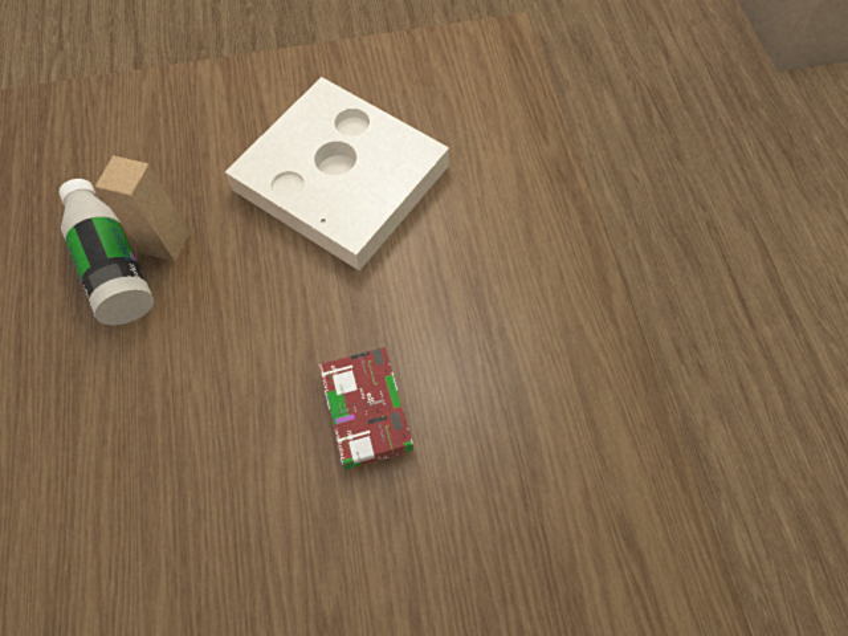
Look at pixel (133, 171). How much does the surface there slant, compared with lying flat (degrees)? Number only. 1
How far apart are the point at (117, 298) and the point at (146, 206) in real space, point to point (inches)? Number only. 3.3
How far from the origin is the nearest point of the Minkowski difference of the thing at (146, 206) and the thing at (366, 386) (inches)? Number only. 7.3
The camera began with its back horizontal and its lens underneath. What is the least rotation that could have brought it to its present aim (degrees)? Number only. 25
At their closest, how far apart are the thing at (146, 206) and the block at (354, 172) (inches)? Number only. 2.4
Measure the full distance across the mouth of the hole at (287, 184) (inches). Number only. 1.3
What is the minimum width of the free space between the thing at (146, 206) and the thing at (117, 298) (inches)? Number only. 0.2
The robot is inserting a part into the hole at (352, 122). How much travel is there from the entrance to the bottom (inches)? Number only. 0.5
